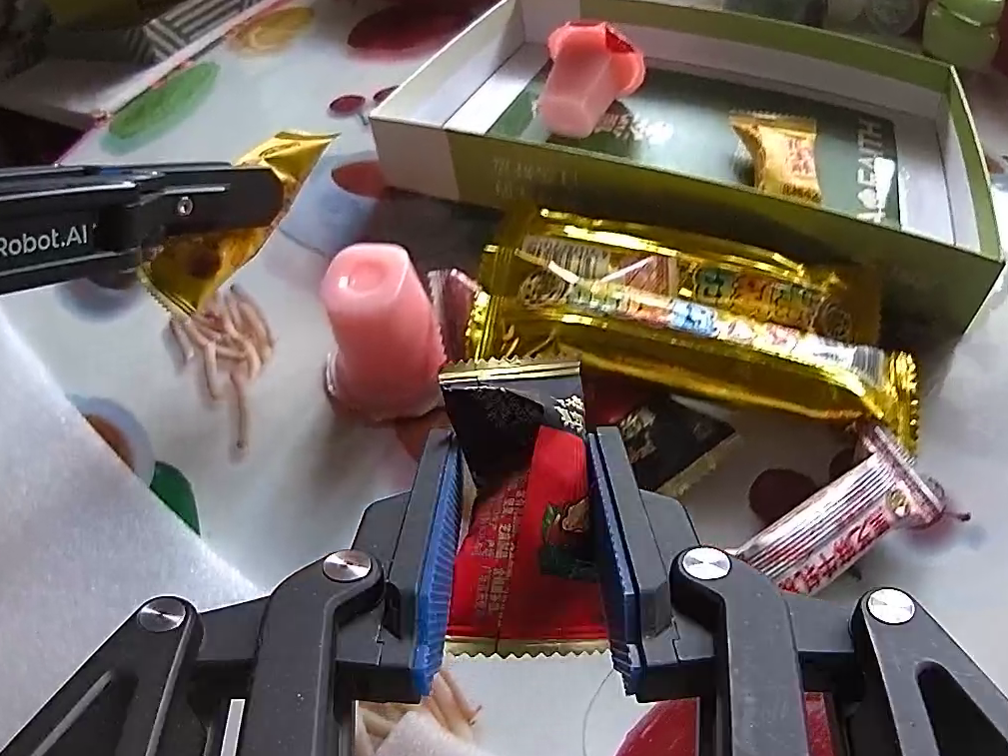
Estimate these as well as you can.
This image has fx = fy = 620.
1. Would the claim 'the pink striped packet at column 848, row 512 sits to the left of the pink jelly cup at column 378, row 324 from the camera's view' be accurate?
no
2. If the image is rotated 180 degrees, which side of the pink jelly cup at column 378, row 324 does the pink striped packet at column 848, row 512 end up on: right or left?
left
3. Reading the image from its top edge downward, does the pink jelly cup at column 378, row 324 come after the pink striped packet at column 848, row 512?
no
